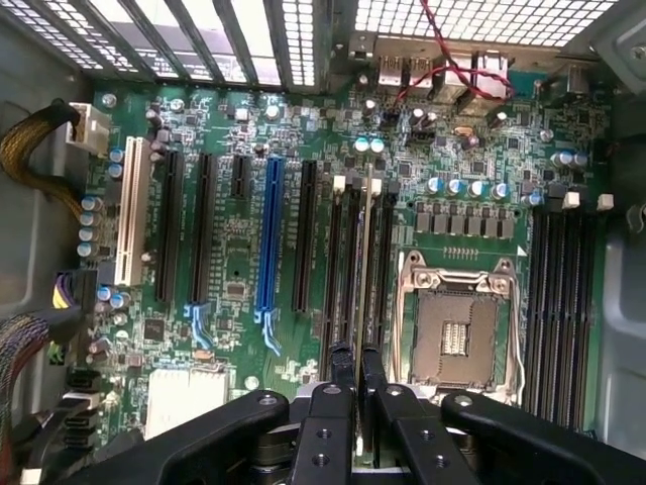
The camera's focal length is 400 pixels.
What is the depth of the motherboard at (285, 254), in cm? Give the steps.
Physical size ≈ 31.7 cm
Edges: (82, 259), (601, 248)
Apparent size = √((601 - 82)² + (259 - 248)²) = 519 px
Distance from the camera = focal length × physical size / apparent size = 400 × 31.7 / 519 = 24.4 cm
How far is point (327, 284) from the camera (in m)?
0.238
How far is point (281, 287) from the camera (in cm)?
24.0
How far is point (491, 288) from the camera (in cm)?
23.9
